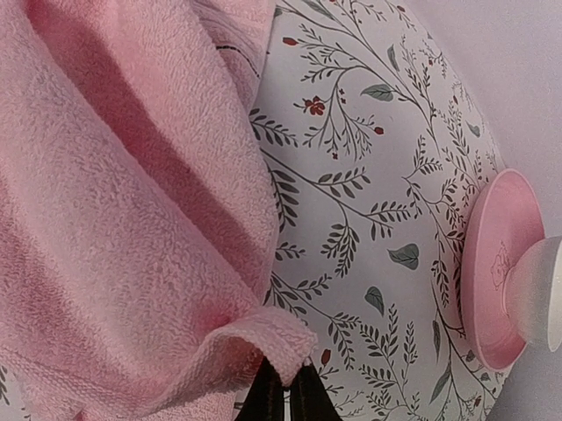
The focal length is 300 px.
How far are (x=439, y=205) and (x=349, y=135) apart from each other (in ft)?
0.32

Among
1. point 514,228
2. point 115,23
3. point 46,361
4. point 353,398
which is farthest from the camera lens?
point 514,228

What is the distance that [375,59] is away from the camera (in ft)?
0.66

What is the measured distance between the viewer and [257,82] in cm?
15.8

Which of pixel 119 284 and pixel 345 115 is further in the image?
pixel 345 115

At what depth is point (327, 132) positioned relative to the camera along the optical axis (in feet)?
0.57

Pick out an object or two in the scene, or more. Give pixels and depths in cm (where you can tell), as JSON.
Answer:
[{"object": "pink saucer", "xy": [492, 272], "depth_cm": 23.5}, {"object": "white cup", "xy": [537, 298]}, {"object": "pink towel", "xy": [114, 228], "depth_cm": 9.2}]

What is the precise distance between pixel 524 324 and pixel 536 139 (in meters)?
0.20

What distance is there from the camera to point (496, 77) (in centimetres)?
23.7

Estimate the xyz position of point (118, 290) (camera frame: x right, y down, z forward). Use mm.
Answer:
(-58, 29, 92)

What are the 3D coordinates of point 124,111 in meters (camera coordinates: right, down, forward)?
(-0.073, -0.045, 0.121)

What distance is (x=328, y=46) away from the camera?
18.3cm

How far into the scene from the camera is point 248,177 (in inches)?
5.54

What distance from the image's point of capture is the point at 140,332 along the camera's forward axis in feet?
0.32

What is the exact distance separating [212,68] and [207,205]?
65 millimetres

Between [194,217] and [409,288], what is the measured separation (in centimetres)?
15.1

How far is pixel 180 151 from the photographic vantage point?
0.13m

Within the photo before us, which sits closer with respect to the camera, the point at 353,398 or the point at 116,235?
the point at 116,235
